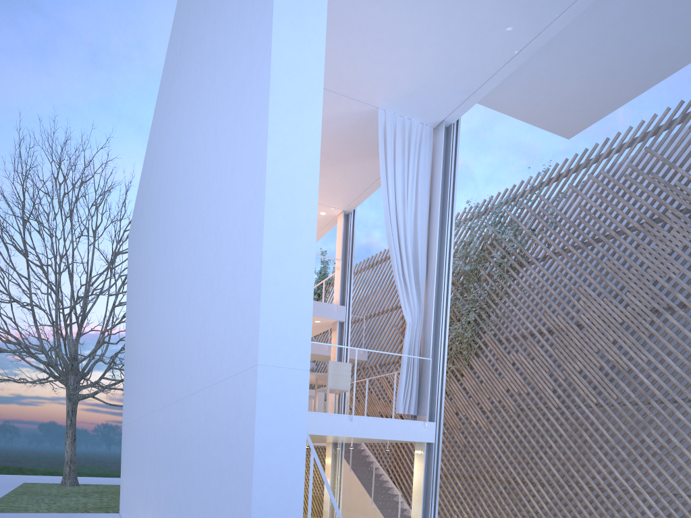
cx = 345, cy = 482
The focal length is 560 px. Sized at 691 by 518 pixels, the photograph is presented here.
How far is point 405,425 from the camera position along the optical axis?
14.2 ft

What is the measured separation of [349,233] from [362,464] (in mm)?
3157

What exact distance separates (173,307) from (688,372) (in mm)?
4044

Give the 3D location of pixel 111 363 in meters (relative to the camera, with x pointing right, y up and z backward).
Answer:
(-5.95, 3.00, -14.09)

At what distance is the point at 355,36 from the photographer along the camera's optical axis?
3506 millimetres

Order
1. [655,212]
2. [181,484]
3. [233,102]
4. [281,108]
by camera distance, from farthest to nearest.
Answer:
[655,212] > [181,484] > [233,102] > [281,108]

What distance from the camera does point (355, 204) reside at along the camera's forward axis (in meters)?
5.82

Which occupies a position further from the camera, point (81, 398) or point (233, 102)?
point (81, 398)

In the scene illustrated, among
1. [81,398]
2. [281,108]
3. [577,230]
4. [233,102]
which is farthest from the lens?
[81,398]

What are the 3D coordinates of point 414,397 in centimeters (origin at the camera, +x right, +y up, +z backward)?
(56, 68, -447)

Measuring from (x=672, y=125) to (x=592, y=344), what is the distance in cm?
184

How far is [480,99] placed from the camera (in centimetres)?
405

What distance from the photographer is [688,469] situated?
443cm

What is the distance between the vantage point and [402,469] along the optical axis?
7.61m

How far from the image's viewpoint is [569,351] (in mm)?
5394

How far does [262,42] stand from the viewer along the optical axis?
1.95 meters

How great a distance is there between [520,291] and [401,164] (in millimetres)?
2179

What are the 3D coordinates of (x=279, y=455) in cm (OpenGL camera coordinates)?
(-23, 9, -195)

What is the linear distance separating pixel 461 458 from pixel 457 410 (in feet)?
1.95

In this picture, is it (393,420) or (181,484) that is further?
(393,420)

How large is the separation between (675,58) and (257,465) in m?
4.32

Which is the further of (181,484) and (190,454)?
(181,484)

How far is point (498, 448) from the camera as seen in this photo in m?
6.14
